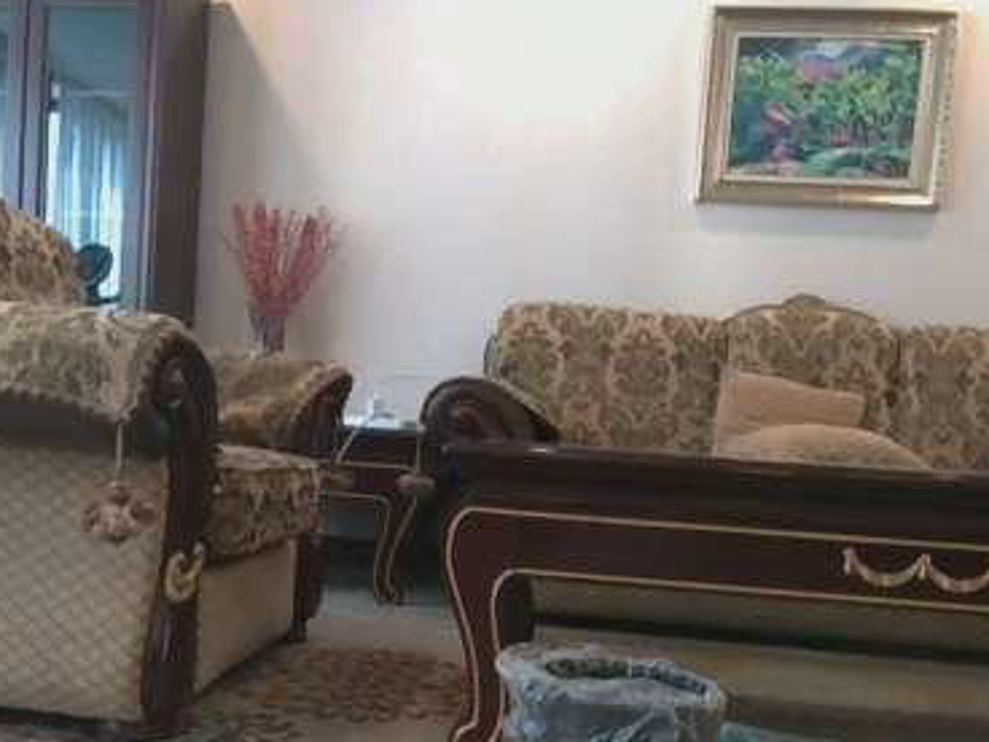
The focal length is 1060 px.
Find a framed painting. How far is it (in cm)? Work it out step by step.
Pixel: (826, 111)
Edges: (709, 101), (948, 111)
Apparent size = √((948 - 709)² + (111 - 101)²) = 239 px
Actual size ≈ 78.4 cm
Depth = focal length × actual size / apparent size = 1060 × 78.4 / 239 = 347.7 cm
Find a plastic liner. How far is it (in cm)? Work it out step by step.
Pixel: (587, 703)
Edges: (515, 701), (724, 712)
Apparent size = √((724 - 515)² + (712 - 701)²) = 209 px
Actual size ≈ 22.4 cm
Depth = focal length × actual size / apparent size = 1060 × 22.4 / 209 = 113.6 cm
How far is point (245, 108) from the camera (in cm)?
389.7
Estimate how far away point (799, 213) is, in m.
3.622
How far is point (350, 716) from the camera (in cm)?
191.6
